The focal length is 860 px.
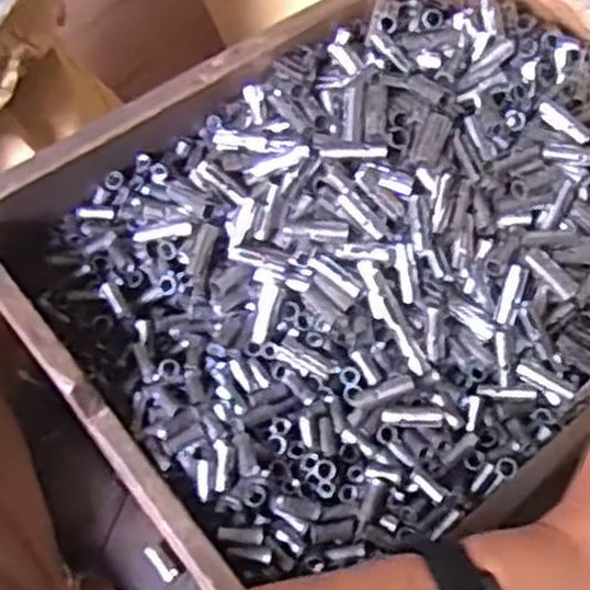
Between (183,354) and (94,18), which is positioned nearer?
(183,354)

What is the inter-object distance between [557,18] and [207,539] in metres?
0.421

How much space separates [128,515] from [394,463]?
16.7cm

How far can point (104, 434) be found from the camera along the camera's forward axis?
0.517m

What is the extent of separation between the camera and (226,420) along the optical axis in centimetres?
52.5

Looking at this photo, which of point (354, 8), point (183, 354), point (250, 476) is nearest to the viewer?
point (250, 476)

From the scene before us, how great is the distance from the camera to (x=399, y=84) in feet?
1.848

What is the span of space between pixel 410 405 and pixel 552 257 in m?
0.129

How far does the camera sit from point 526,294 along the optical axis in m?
0.535

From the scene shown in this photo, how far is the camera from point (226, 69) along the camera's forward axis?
1.927 feet

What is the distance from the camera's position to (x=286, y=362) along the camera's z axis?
21.74 inches

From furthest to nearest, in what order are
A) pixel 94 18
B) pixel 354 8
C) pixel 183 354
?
1. pixel 94 18
2. pixel 354 8
3. pixel 183 354

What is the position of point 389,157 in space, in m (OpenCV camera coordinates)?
(0.061, -0.089, 0.547)

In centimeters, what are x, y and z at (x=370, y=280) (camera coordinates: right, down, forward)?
(4.9, -1.0, 54.7)

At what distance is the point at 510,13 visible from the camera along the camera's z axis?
59.9 cm

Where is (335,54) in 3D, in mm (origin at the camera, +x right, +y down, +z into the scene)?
(29, -169, 596)

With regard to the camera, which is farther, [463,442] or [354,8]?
[354,8]

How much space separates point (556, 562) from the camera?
1.265 feet

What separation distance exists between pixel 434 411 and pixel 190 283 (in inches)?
6.95

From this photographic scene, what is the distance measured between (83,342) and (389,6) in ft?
1.023

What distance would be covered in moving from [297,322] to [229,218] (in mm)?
83

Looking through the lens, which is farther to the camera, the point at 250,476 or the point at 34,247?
the point at 34,247

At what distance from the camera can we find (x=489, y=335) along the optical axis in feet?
1.784
